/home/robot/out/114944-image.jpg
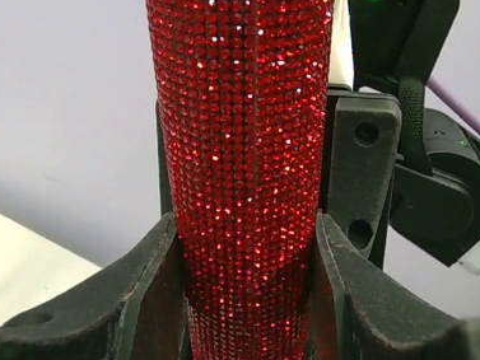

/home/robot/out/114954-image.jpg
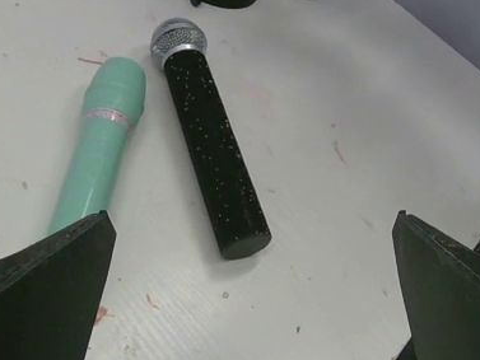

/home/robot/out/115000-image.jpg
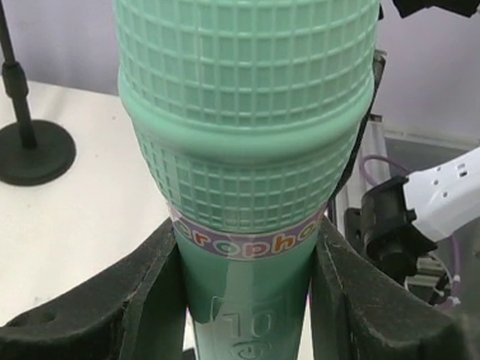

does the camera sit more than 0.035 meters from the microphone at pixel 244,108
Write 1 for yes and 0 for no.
1
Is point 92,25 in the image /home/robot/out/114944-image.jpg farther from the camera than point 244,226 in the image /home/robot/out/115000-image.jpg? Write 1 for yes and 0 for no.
1
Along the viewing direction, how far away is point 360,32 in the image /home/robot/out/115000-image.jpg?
~0.072 meters
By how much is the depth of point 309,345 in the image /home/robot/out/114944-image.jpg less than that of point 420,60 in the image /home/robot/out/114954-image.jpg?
0.504 meters
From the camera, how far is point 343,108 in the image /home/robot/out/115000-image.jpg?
~0.078 meters
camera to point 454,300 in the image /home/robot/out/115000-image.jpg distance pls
~0.613 meters
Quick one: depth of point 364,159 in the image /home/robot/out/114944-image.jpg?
~0.158 meters
